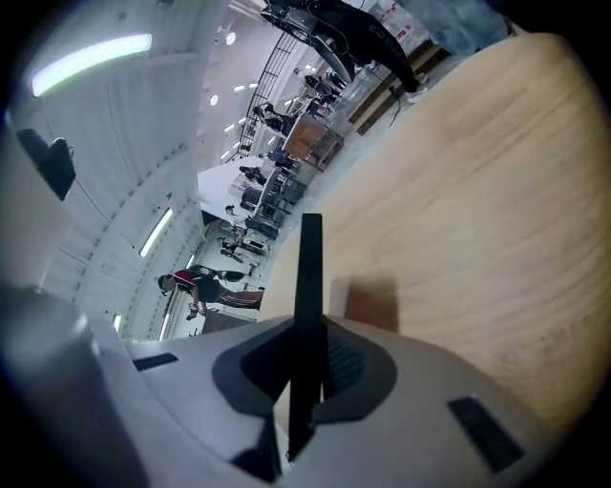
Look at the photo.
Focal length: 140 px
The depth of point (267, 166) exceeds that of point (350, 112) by 6.3 feet.
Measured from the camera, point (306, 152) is 6.0 feet away.
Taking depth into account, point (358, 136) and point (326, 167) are 2.3 feet apart.
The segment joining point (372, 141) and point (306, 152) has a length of 3.3 feet.
